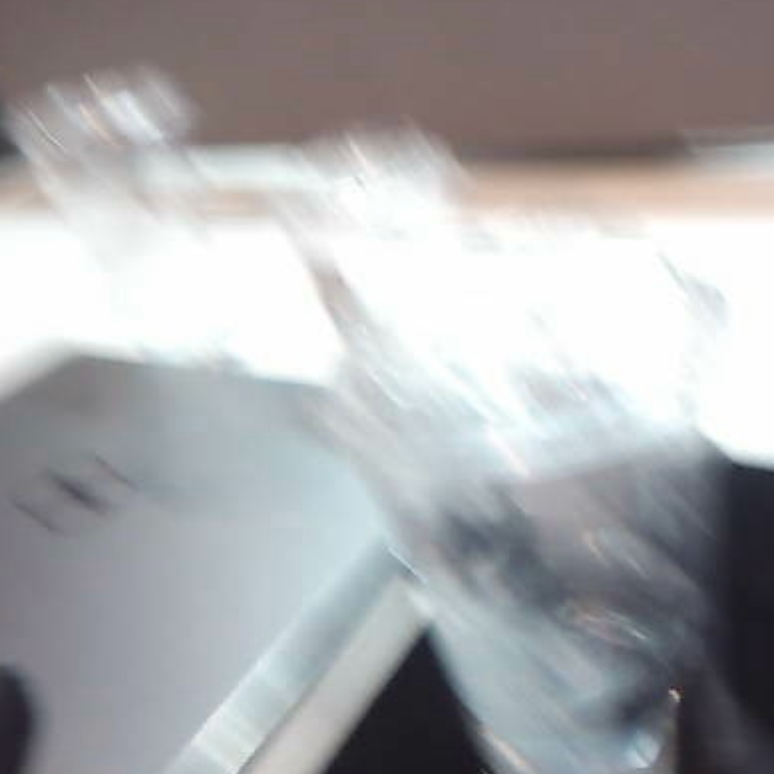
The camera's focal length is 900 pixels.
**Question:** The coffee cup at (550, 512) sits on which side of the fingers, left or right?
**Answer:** Looks like right.

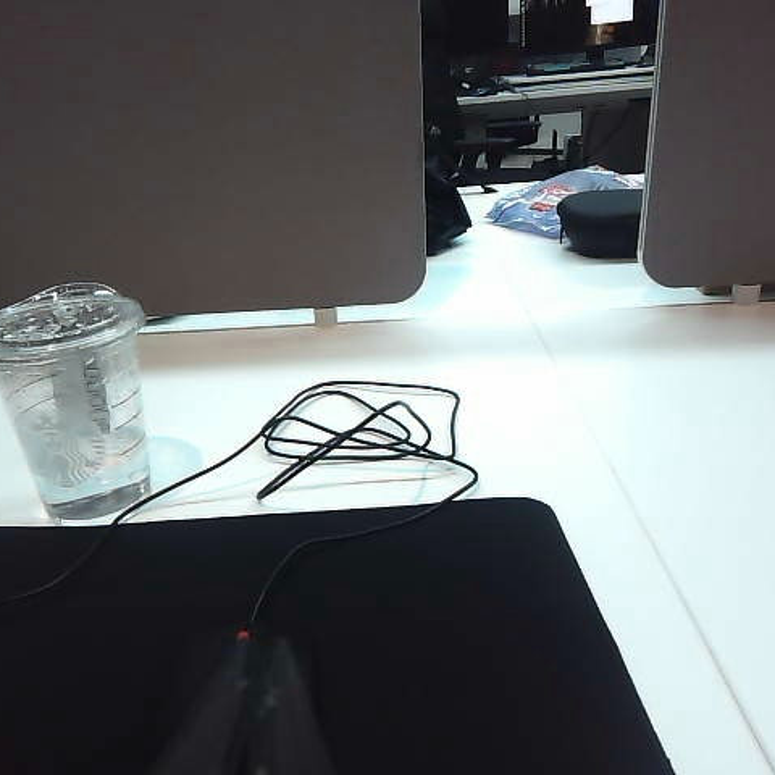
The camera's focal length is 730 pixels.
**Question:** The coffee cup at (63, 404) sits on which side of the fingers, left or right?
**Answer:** Looks like left.

